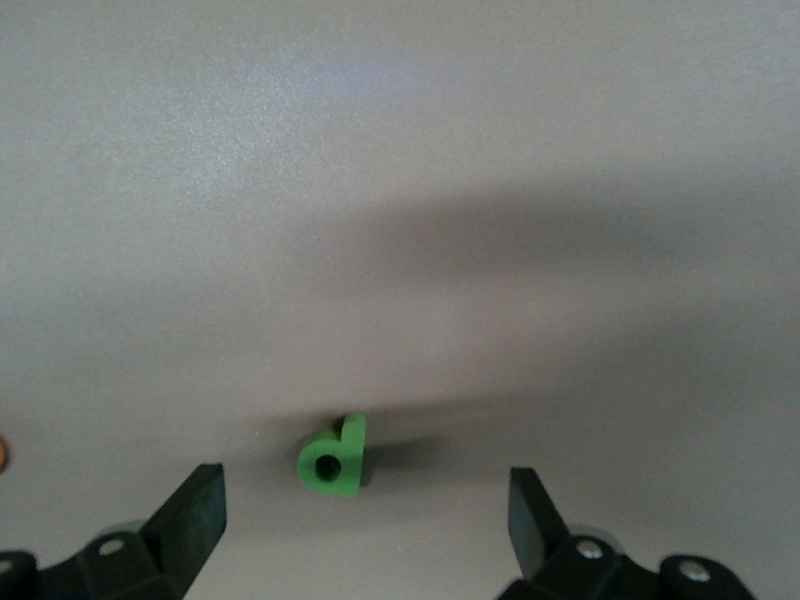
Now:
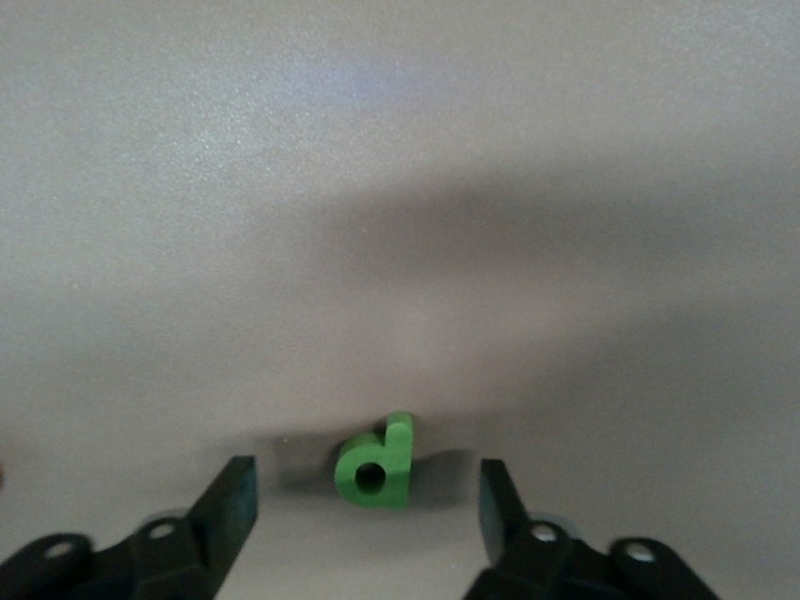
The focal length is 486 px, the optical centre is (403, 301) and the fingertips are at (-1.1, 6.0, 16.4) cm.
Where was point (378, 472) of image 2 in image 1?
[335, 463]
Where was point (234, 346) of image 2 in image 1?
[216, 350]
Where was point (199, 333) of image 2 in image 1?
[186, 337]
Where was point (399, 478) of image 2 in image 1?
[352, 469]
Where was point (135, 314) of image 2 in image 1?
[131, 320]
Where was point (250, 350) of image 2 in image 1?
[231, 353]
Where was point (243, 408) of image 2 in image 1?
[223, 402]
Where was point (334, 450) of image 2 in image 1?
[301, 440]
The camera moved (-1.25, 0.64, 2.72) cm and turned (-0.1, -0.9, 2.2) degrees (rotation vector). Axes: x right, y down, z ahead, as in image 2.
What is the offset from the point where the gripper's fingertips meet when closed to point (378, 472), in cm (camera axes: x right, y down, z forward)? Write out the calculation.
In image 1: (335, 463)
Lens distortion: small
Without the rotation = (335, 463) rotated by (0.1, 0.9, -2.2) degrees = (349, 464)
Disparity in x = 349 − 378 = -29 px
Pixels from centre = 349 − 403 = -54 px
Depth = (focal length × move right − pixels from centre × move ahead) / disparity = (486 × (-1.25) − (-54) × 2.72) / (-29) = (-607.5 − (-146.88)) / (-29) = -460.62 / (-29) = 15.9 cm
Right of the camera = (x − centre x) × depth / focal length = (378 − 403) × 15.9 / 486 = -0.8 cm
Down from the camera = (y − centre y) × depth / focal length = (472 − 301) × 15.9 / 486 = 5.6 cm
From the fingertips = (right, down, depth) − fingertips = (-0.8, 5.6, 15.9) − (-1.1, 6.0, 16.4) = (0.3, -0.4, -0.5) cm
Between the fingers? yes
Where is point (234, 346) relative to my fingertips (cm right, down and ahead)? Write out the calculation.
In image 1: (216, 350)
Lens distortion: small
Without the rotation = (216, 350) rotated by (0.1, 0.9, -2.2) degrees = (227, 356)
Disparity in y = 356 − 346 = 10 px
Pixels from centre = 356 − 301 = 55 px
Depth = (focal length × move down − pixels from centre × move ahead) / disparity = (486 × 0.64 − 55 × 2.72) / 10 = (311.04 − 149.6) / 10 = 161.44 / 10 = 16.1 cm
Right of the camera = (x − centre x) × depth / focal length = (234 − 403) × 16.1 / 486 = -5.6 cm
Down from the camera = (y − centre y) × depth / focal length = (346 − 301) × 16.1 / 486 = 1.5 cm
From the fingertips = (right, down, depth) − fingertips = (-5.6, 1.5, 16.1) − (-1.1, 6.0, 16.4) = (-4.5, -4.5, -0.3) cm
Between the fingers? no
